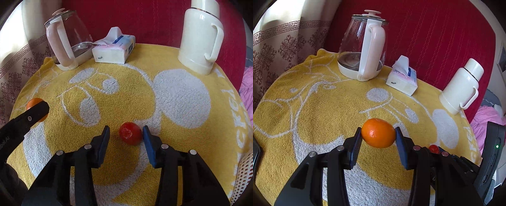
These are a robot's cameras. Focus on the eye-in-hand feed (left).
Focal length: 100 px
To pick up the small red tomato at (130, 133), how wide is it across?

about 3.2 cm

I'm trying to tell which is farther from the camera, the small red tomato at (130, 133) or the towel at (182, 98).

the towel

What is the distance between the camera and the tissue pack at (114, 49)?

about 20.9 cm

